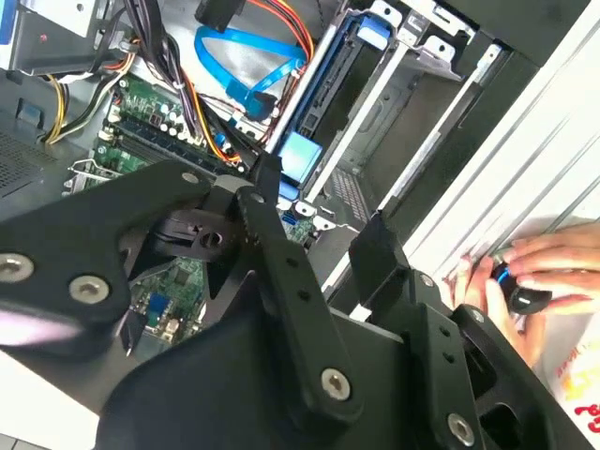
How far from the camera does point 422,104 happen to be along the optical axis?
30.2 cm

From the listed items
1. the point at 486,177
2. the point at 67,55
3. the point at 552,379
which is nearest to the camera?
the point at 67,55

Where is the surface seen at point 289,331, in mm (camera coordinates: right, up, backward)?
(-2, -20, -68)

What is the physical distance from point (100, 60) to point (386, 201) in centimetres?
23.2

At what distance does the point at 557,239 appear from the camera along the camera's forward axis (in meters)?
0.391

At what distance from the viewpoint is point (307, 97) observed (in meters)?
0.223

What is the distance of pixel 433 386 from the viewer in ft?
0.235

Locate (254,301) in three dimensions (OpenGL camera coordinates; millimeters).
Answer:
(-10, -17, -82)

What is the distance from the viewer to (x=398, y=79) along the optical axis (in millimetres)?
350

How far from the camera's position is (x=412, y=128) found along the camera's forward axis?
297mm

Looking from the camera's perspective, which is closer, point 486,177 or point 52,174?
point 52,174

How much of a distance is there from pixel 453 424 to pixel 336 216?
195mm

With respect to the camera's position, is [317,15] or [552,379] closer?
[317,15]

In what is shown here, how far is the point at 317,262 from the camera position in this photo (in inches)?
14.08

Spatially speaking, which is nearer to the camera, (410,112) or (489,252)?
(410,112)

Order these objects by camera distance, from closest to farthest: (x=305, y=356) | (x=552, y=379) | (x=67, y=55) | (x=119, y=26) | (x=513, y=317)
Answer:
1. (x=305, y=356)
2. (x=67, y=55)
3. (x=119, y=26)
4. (x=513, y=317)
5. (x=552, y=379)

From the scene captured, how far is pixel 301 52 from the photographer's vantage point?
25.5cm

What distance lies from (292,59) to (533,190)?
0.305 metres

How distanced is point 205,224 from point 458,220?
1.250ft

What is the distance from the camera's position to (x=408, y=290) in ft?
0.370

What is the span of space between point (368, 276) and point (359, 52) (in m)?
0.136

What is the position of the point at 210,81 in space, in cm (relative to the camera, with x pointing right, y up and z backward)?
(-8.5, 13.8, -35.9)

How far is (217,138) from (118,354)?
0.929 feet
